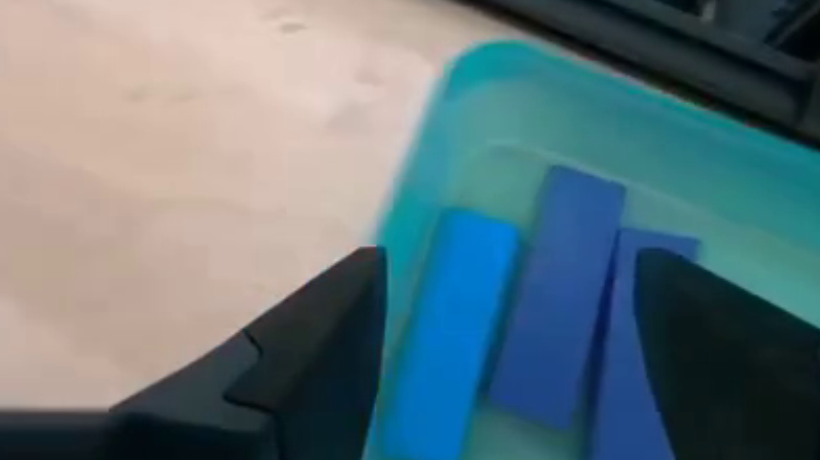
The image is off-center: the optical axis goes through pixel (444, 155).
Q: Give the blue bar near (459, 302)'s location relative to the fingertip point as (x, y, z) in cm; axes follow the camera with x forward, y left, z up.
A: (9.4, 0.7, -2.5)
